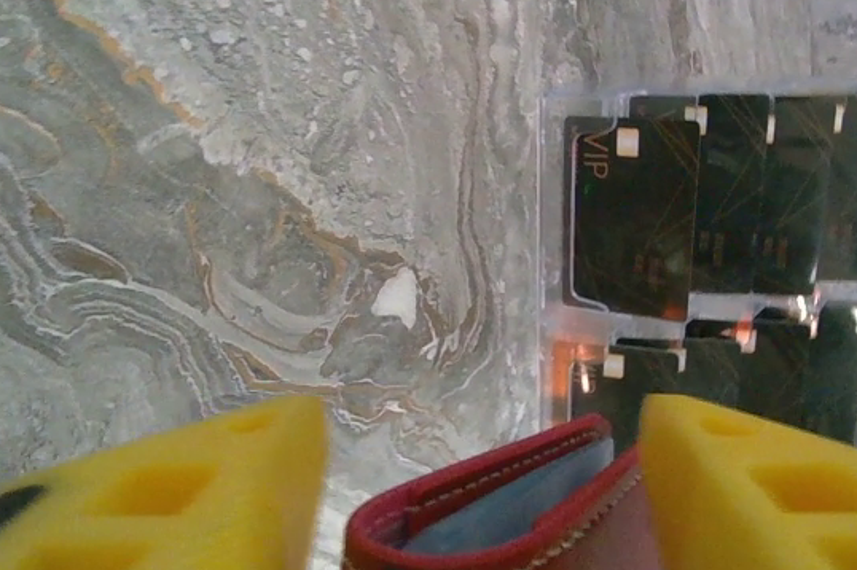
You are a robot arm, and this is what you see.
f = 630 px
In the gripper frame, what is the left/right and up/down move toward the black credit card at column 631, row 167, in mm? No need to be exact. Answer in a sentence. To center the black credit card at column 631, row 167 on the tool axis, the gripper moves 61mm to the right and 28mm down.
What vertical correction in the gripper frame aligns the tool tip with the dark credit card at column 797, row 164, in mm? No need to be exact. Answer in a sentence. For the arm to point straight at the dark credit card at column 797, row 164, its up/down shift in the gripper's own frame is 29mm down.
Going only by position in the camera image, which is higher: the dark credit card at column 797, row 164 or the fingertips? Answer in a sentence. In the camera image, the dark credit card at column 797, row 164 appears higher than the fingertips.
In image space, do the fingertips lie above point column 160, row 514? Yes.
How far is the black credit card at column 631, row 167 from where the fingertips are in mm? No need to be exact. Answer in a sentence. The distance separating the black credit card at column 631, row 167 from the fingertips is 179mm.
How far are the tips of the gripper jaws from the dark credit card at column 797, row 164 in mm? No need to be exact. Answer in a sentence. The dark credit card at column 797, row 164 lies roughly 219mm from the fingertips.
